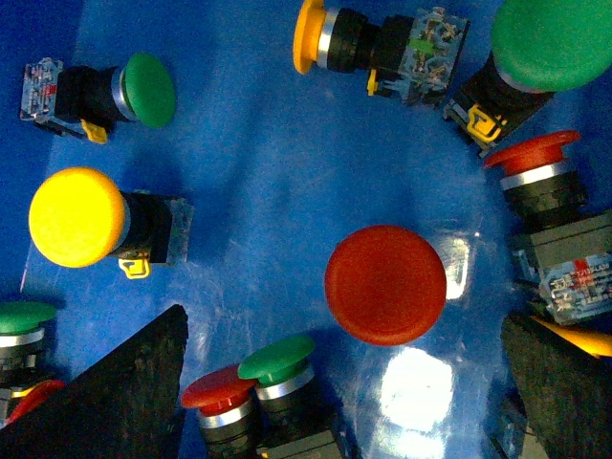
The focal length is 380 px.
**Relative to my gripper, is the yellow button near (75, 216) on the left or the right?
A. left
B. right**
A.

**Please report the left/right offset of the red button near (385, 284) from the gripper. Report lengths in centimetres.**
1.7cm to the right

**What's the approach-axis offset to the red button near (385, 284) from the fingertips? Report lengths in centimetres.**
1.8cm

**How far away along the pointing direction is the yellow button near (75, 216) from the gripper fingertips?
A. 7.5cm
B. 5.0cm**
B.

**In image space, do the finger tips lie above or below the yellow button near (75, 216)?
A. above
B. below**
B.

